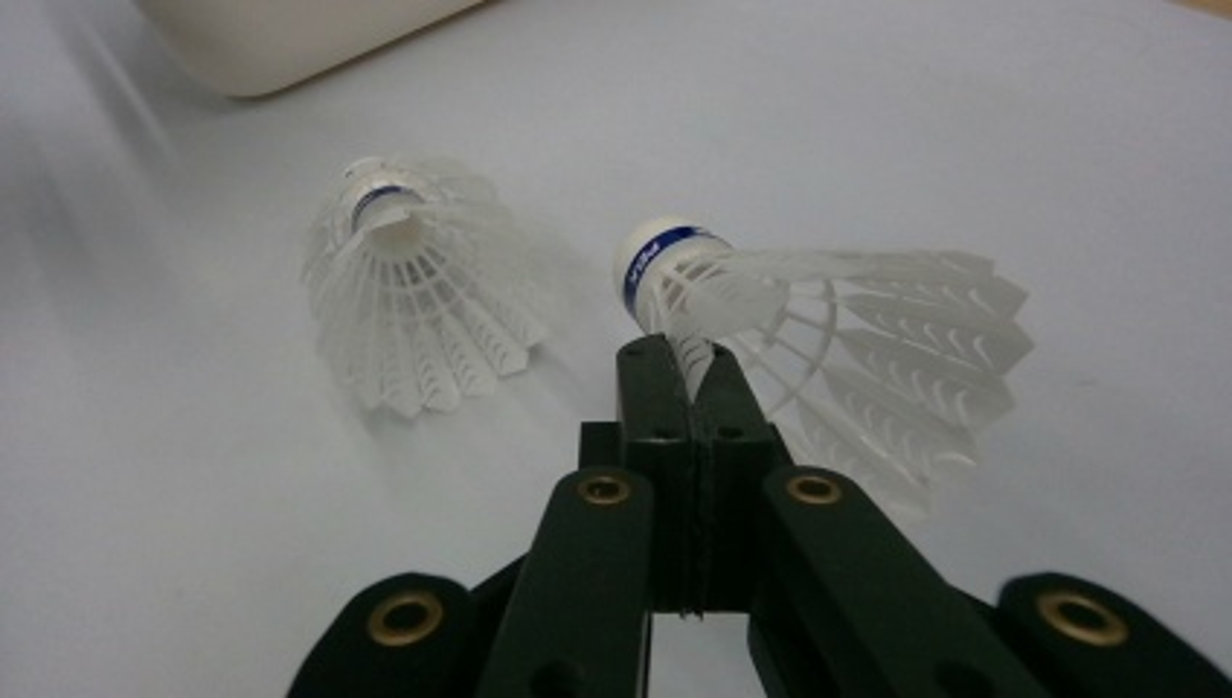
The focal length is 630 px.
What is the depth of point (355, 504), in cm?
17.4
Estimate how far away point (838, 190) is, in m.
0.234
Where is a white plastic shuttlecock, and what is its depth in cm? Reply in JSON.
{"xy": [422, 280], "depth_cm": 20.0}
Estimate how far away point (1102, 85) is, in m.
0.259
